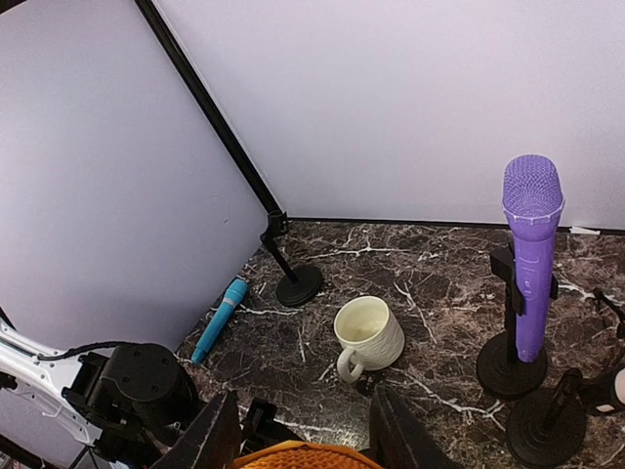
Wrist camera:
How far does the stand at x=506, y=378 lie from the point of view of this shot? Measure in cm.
About 37.4 centimetres.
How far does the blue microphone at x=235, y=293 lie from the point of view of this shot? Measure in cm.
About 79.0 centimetres.
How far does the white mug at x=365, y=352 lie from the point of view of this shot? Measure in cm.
About 47.7 centimetres.
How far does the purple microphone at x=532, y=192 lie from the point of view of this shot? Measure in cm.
About 18.4 centimetres.
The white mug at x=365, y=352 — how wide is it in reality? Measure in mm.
Somewhere near 90 millimetres.
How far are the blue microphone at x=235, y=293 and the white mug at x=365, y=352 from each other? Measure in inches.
It's about 16.0 inches.
